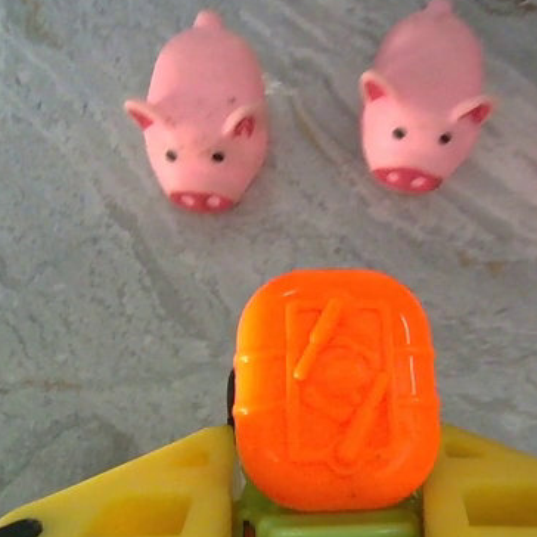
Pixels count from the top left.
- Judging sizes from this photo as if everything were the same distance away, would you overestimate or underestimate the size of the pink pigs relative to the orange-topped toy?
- Underestimate.
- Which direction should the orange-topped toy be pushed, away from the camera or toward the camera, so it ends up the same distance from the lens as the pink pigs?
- Away from the camera.
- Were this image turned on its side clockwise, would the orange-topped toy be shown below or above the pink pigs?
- Above.
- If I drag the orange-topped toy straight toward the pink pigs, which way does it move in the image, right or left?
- Right.
